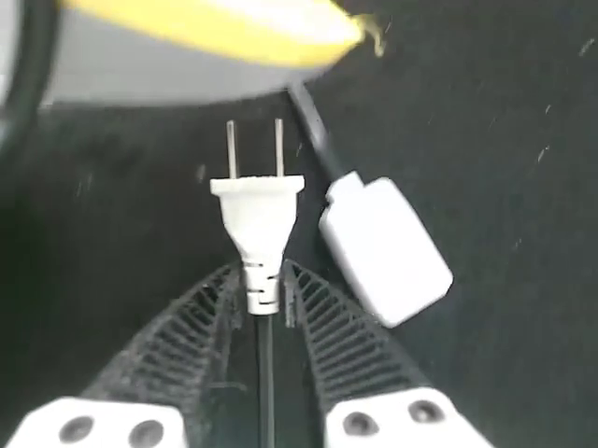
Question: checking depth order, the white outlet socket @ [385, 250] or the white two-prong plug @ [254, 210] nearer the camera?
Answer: the white two-prong plug

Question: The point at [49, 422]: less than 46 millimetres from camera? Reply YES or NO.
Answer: NO

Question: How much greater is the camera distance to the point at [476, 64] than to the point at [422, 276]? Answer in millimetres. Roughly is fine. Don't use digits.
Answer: thirty-six millimetres

